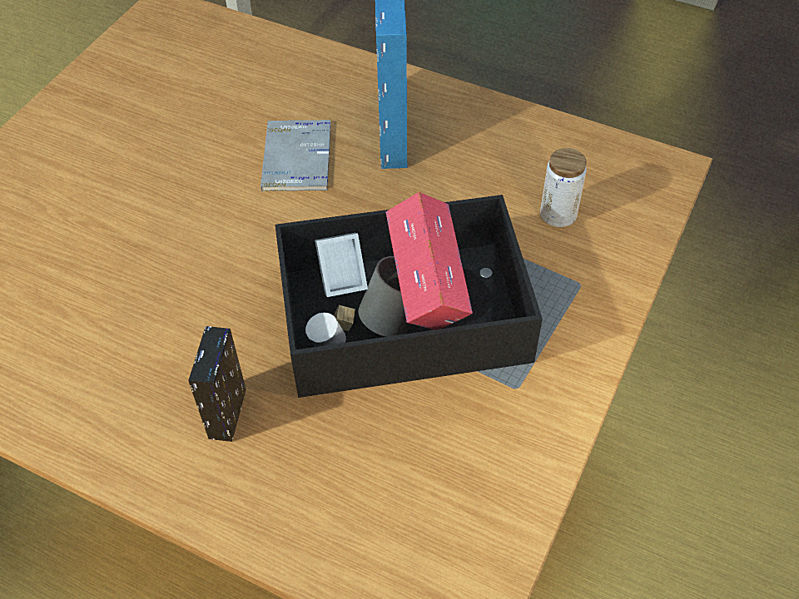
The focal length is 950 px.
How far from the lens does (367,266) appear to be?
1642mm

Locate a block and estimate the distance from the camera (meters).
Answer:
(344, 317), 1.529 meters

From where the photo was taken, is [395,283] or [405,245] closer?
[405,245]

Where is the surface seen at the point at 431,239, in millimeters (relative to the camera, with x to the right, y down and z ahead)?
(48, -90, 1420)

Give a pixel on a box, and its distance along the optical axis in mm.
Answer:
(217,383), 1327 mm

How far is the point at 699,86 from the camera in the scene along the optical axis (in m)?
2.85

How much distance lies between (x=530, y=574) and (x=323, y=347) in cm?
43.5

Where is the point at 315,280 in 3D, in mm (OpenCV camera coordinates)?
(-145, -32, 1624)

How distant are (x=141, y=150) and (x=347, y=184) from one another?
41.2 centimetres

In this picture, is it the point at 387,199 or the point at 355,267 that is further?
the point at 387,199

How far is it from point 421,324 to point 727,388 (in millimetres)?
1078

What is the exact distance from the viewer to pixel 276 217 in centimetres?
171.8

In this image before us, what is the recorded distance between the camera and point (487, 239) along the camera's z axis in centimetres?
165.5

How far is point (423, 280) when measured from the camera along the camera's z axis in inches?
55.39

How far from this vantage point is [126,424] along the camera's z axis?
1461mm

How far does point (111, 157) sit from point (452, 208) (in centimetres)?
69.2

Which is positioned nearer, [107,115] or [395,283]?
[395,283]

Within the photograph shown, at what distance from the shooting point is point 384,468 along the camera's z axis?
4.631 ft

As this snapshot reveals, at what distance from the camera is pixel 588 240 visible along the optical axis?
1677 mm
